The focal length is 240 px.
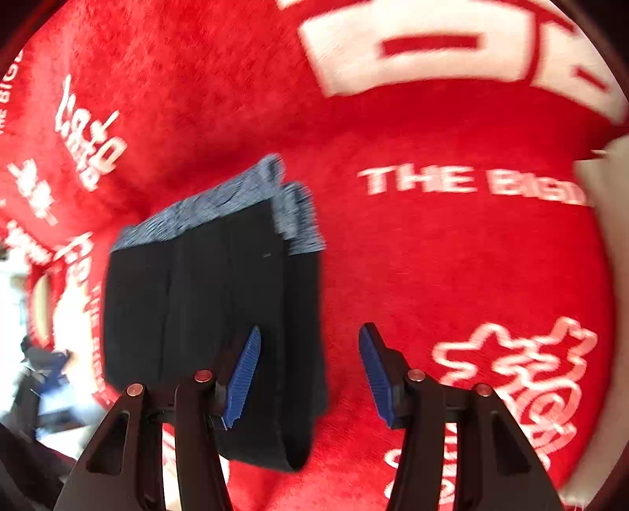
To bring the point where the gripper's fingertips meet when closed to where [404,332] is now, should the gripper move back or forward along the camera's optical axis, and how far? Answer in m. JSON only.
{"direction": "forward", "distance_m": 0.031}

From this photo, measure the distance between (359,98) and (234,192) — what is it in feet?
0.41

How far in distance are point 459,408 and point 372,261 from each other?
130mm

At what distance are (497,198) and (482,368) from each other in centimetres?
13.4

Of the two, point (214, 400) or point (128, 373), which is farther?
point (128, 373)

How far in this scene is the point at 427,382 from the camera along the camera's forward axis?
70 mm

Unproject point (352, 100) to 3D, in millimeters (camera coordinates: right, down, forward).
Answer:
(33, -129, 153)

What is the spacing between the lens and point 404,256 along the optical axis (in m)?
0.17

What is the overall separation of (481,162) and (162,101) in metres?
0.27

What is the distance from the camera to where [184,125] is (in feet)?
0.55

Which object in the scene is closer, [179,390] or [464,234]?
[179,390]

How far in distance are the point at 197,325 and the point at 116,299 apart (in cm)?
14.1

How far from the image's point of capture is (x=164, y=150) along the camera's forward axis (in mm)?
197

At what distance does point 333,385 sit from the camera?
0.17 metres

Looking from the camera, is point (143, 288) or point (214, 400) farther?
point (143, 288)

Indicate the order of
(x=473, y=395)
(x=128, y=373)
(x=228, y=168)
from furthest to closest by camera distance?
(x=228, y=168), (x=128, y=373), (x=473, y=395)

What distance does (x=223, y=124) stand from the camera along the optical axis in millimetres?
176

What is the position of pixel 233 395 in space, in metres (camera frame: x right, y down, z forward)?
(-0.027, 0.045, 0.074)

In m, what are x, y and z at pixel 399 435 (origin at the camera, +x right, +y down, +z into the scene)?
(0.069, 0.128, 0.143)

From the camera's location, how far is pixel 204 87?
13.1 cm

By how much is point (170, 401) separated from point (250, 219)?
0.14 metres

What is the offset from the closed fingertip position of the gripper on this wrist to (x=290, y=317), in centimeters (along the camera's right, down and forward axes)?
(-1.3, -0.4, 2.7)

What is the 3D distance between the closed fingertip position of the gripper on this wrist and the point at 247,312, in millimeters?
48

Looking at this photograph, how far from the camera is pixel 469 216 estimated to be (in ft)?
0.51

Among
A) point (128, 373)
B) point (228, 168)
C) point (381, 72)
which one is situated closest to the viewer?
point (381, 72)

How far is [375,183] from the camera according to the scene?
0.620 ft

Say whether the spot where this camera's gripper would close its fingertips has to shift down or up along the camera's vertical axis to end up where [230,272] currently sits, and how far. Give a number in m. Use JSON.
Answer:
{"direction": "up", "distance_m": 0.033}
